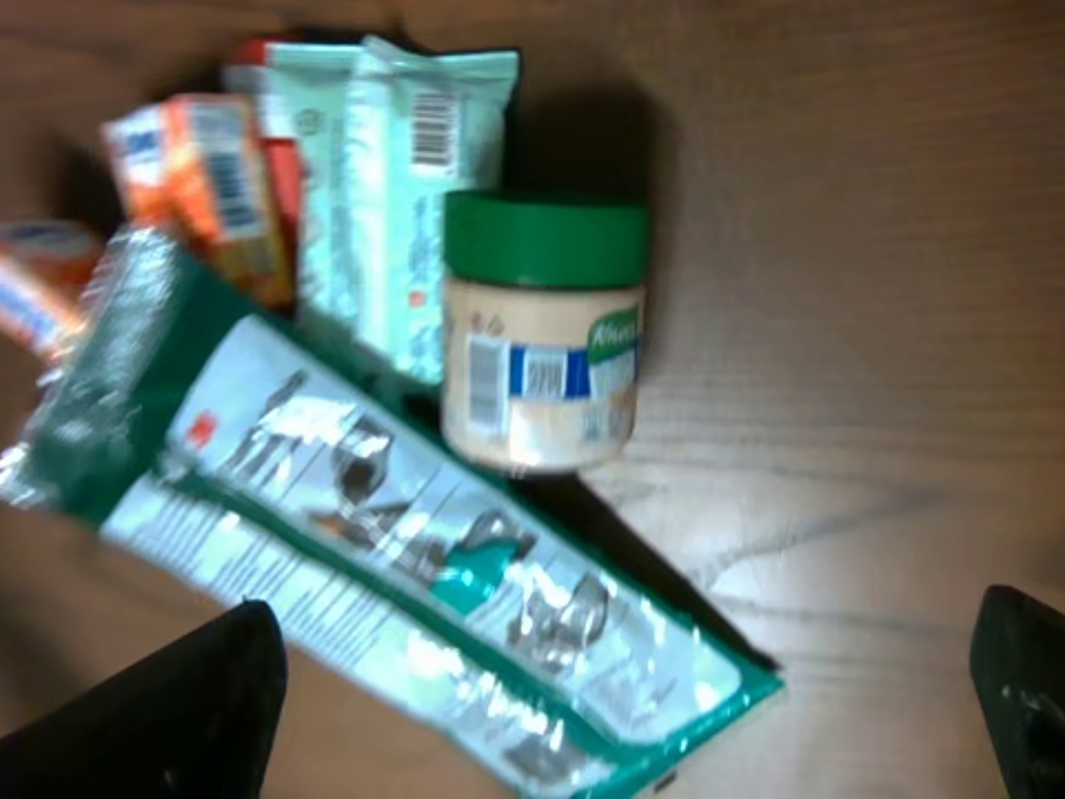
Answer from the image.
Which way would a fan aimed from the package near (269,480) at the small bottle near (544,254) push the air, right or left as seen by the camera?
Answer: Right
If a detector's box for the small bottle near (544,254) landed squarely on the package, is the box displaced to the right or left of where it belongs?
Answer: Left
